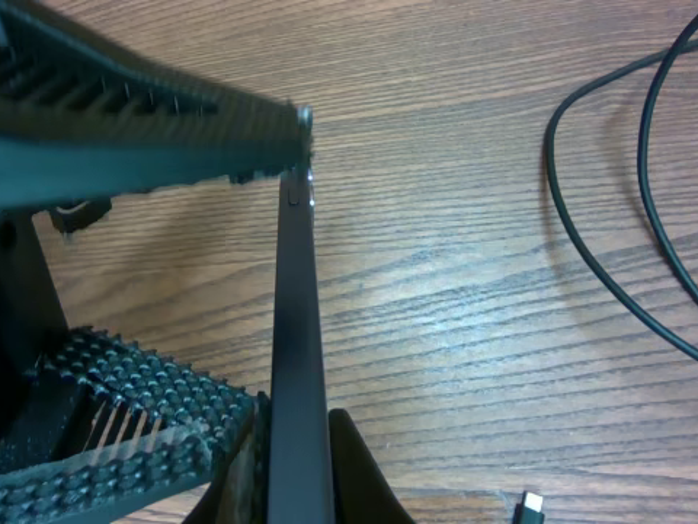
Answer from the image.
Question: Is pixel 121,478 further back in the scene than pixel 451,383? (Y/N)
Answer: N.

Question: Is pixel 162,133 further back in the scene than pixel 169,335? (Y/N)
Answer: N.

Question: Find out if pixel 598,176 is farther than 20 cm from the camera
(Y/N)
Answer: Y.

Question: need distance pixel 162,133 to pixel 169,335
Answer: Approximately 24.4 cm.

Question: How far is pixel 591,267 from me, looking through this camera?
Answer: Approximately 26.1 cm.

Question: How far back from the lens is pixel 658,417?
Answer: Approximately 24.7 cm.

